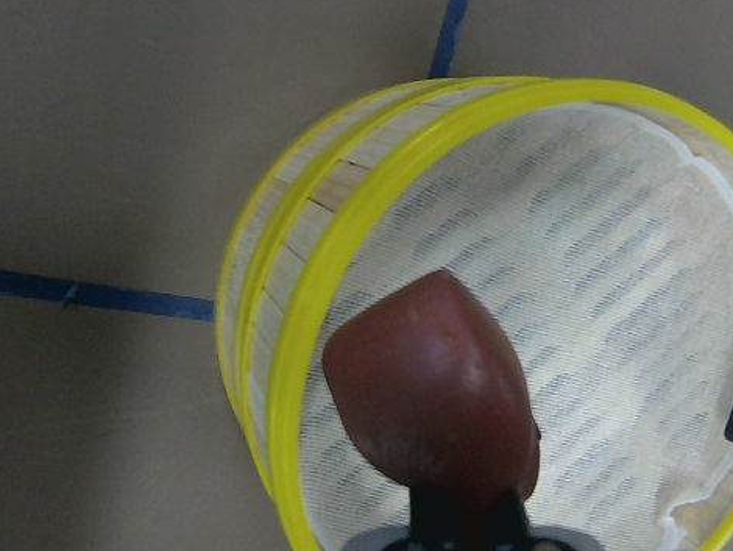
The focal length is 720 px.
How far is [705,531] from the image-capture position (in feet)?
0.986

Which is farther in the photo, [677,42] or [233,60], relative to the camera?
[677,42]

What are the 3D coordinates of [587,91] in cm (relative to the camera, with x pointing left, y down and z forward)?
(-7.3, -6.1, 23.4)

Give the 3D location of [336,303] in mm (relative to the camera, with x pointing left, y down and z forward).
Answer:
(10, 9, 246)

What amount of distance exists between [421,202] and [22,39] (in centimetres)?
17.1

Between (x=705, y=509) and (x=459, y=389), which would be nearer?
(x=459, y=389)

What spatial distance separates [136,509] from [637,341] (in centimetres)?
23.7

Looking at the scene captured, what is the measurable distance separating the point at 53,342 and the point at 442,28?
0.223m

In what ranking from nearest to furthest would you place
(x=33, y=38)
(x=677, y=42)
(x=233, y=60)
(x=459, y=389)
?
(x=459, y=389) < (x=33, y=38) < (x=233, y=60) < (x=677, y=42)

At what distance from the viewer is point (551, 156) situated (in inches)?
10.35

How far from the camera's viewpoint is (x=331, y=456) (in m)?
0.253

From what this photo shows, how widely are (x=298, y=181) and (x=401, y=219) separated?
1.62 inches

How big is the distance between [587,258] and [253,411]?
141mm

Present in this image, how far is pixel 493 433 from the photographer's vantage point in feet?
0.492

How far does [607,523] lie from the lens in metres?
0.315

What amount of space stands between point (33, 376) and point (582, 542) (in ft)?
0.858

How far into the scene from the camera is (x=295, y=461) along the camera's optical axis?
22.2 cm

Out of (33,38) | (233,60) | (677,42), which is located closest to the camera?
(33,38)

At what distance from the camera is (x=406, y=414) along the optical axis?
0.154m

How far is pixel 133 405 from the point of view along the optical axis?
0.332 metres

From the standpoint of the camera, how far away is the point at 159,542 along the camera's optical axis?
0.351m

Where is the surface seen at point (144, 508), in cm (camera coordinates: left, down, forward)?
(10.2, 10.7, 34.4)

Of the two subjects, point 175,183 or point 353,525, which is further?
point 175,183
